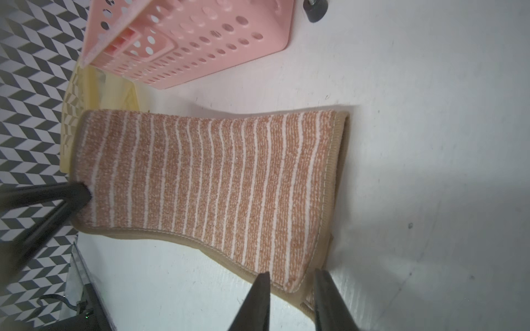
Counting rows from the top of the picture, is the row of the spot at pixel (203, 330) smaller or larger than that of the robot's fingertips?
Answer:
The row number is larger for the spot at pixel (203, 330).
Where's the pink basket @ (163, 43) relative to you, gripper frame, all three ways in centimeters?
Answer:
Getting the fingertips onto the pink basket requires moving 9.0 centimeters left, 10.7 centimeters up and 11.6 centimeters forward.
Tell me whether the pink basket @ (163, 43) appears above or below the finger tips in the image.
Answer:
In the image, the pink basket @ (163, 43) is above the finger tips.
